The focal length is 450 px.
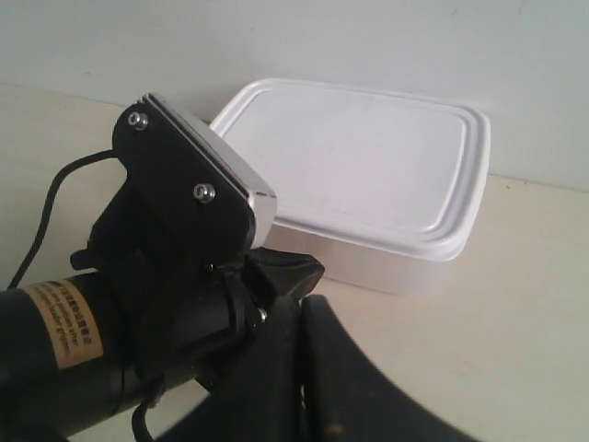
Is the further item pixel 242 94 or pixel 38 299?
pixel 242 94

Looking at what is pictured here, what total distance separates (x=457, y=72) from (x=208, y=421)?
28.8cm

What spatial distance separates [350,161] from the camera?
0.966ft

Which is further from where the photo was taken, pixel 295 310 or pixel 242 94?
pixel 242 94

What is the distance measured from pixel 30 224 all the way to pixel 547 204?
0.385m

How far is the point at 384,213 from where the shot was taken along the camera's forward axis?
10.37 inches

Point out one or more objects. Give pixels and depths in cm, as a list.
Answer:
- wall (294, 38): 32.9 cm
- white container (359, 166): 29.1 cm

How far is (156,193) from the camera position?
0.494ft

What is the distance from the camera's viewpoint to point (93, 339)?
14.4cm

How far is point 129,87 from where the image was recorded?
0.430 metres

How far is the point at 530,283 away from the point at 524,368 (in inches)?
2.26

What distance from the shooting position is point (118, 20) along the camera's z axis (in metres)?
0.380

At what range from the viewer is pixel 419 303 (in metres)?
0.283

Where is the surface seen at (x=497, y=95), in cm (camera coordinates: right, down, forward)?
(13.4, -7.1, 30.1)

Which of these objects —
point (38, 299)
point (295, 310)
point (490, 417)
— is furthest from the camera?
point (490, 417)

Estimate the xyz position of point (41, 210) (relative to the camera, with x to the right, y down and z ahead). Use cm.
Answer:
(-20.1, 0.6, 36.5)

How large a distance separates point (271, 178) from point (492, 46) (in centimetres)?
15.7

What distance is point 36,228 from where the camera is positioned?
0.354m
